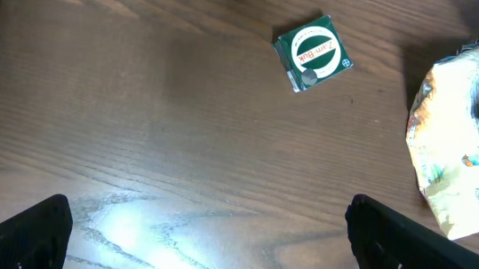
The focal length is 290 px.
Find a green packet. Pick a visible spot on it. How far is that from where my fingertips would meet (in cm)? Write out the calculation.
Where the fingertips would meet: at (203, 212), depth ~ 9.5 cm
Green packet: at (309, 48), depth ~ 30.6 cm
Forward = object depth - fingertip depth = 30.6 - 9.5 = 21.1 cm
Right of the fingertips ~ 11.0 cm
Down from the fingertips ~ -9.9 cm
Distance = sqrt(forward**2 + right**2 + down**2) = sqrt(21.1**2 + 11.0**2 + (-9.9)**2) = 25.8 cm
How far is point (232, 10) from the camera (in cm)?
32.4
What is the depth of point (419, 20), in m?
0.349
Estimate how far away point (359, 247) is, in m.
0.087
